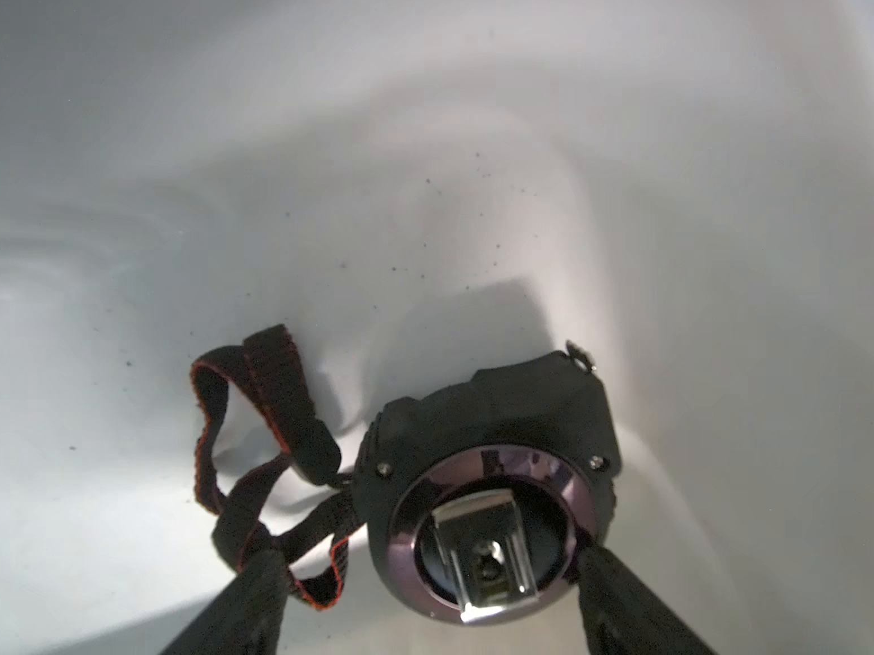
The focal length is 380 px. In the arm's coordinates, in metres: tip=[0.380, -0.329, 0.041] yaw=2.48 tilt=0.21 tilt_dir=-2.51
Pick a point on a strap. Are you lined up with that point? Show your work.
Strap: at (253, 401)
Where the gripper would land: (430, 556)
Offset right in the image: about -0.046 m
Offset up in the image: about 0.034 m
Image right, in the arm's axes = (cos(yaw), sin(yaw)) = (cos(2.48), sin(2.48)) = (-0.789, 0.614)
Image up, in the arm's axes = (-sin(yaw), cos(yaw)) = (-0.614, -0.789)
Move = offset right * image right + offset up * image up = -0.046 * (-0.789, 0.614) + 0.034 * (-0.614, -0.789) = (0.015, -0.055) m
Goal = tip + move = (0.380, -0.329) + (0.015, -0.055) = (0.395, -0.384) m
Length of the move = sqrt(0.015^2 + (-0.055)^2) = 0.057 m
Lined up (within 0.02 m)? 0.057 >= 0.02, so no
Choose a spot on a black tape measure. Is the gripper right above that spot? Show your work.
Black tape measure: at (491, 435)
Where the gripper would land: (430, 556)
Offset right in the image: about 0.013 m
Offset up in the image: about 0.033 m
Image right, in the arm's axes = (cos(yaw), sin(yaw)) = (cos(2.48), sin(2.48)) = (-0.789, 0.614)
Image up, in the arm's axes = (-sin(yaw), cos(yaw)) = (-0.614, -0.789)
Move = offset right * image right + offset up * image up = 0.013 * (-0.789, 0.614) + 0.033 * (-0.614, -0.789) = (-0.031, -0.018) m
Goal = tip + move = (0.380, -0.329) + (-0.031, -0.018) = (0.349, -0.347) m
Length of the move = sqrt((-0.031)^2 + (-0.018)^2) = 0.036 m
Lined up (within 0.02 m)? 0.036 >= 0.02, so no
